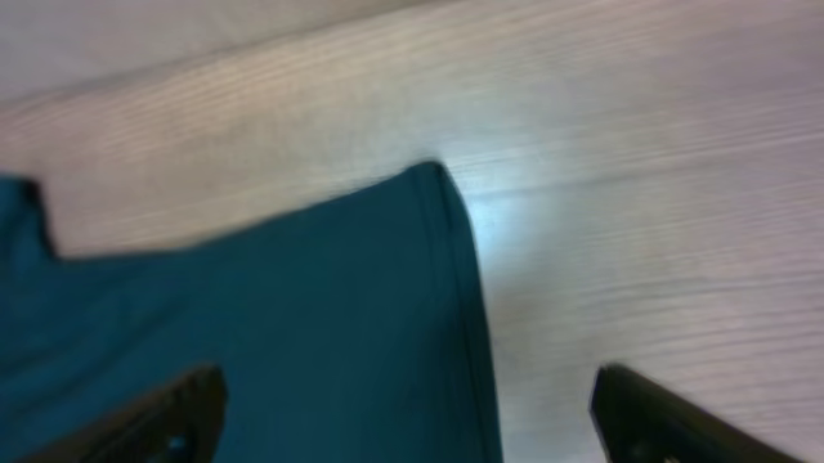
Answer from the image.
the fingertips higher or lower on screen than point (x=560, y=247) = lower
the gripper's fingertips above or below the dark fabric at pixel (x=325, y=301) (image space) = below
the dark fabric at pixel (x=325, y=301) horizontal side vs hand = left
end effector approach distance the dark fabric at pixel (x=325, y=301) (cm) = 22
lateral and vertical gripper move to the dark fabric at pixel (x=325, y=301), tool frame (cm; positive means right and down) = (-7, 13)
